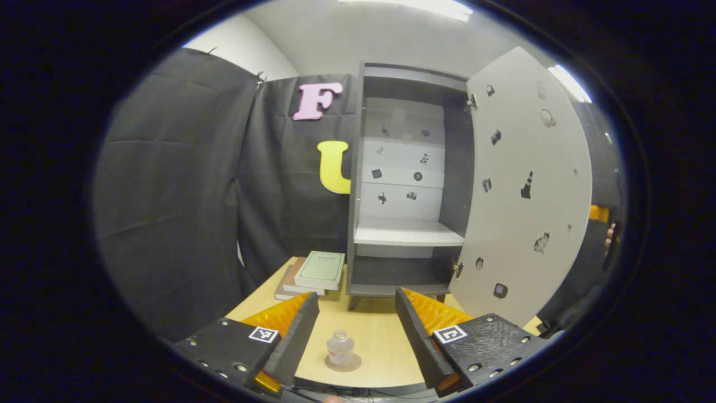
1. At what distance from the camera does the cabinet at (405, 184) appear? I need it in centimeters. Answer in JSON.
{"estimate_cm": 75.8}
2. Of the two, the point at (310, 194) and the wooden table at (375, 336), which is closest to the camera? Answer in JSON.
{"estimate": "wooden table at (375, 336)"}
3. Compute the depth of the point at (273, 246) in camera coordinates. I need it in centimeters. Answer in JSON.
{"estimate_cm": 96.8}
